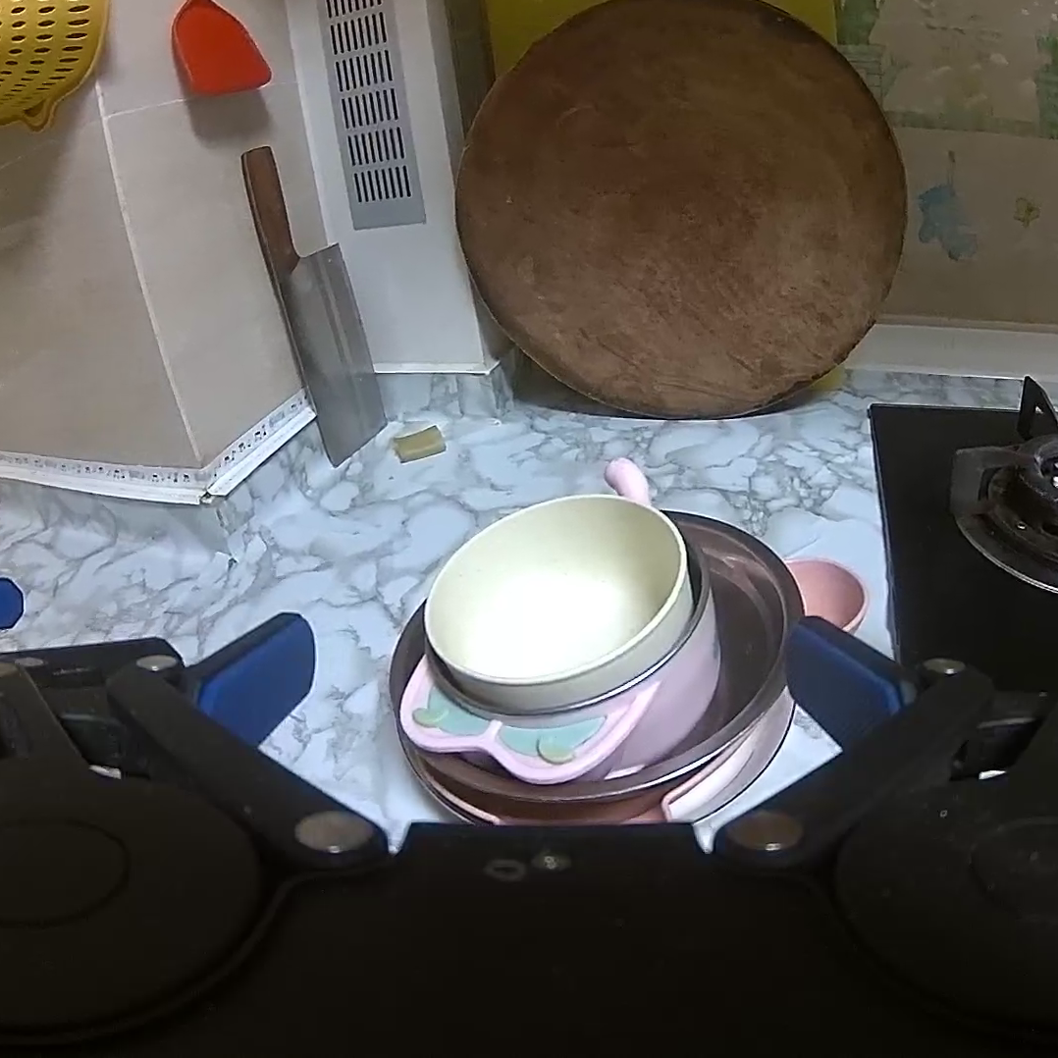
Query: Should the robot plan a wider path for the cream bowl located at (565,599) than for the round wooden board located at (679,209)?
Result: no
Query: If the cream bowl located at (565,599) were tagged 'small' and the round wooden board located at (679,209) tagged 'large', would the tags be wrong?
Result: no
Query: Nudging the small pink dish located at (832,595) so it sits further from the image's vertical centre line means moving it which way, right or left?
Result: right
